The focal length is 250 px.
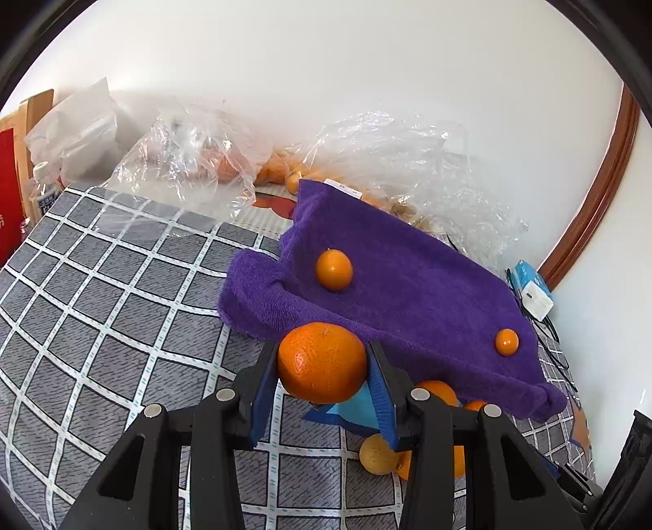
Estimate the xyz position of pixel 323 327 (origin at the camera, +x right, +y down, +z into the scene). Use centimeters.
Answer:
(0.1, 2.0, 11.1)

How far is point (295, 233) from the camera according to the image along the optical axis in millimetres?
206

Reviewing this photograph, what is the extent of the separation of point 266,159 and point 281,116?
0.149 meters

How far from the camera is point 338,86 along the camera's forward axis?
0.316 m

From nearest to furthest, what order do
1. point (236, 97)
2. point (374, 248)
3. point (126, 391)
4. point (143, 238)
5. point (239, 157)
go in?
point (126, 391) < point (143, 238) < point (239, 157) < point (374, 248) < point (236, 97)

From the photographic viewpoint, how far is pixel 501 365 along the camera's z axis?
0.234 metres

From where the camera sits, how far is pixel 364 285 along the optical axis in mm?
241

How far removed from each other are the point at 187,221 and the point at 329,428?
0.211 m

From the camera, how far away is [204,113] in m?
0.246

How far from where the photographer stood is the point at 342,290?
22.5cm

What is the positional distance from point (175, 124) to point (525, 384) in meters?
0.493

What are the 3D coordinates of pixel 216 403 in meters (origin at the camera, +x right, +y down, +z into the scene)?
(-0.035, 0.039, 0.070)

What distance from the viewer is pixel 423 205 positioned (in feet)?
1.209

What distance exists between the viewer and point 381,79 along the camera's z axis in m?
0.301

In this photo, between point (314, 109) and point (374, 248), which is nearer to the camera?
point (374, 248)

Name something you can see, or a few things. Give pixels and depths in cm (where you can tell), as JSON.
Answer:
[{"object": "purple towel", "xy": [399, 281], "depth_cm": 27.1}, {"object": "red carton", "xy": [10, 187]}, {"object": "large orange mandarin", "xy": [322, 362], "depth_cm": 9.9}]

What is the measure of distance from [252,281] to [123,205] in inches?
6.84

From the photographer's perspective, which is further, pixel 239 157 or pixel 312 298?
pixel 239 157
